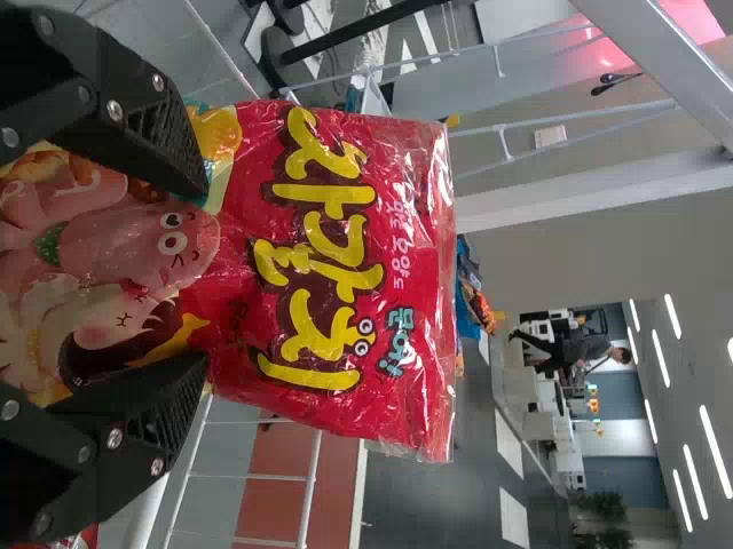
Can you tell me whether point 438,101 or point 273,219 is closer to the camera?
point 273,219
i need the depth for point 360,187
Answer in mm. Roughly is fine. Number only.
191
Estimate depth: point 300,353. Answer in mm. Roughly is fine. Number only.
161
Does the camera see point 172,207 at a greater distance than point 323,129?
nope
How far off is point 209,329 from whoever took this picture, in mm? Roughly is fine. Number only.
160
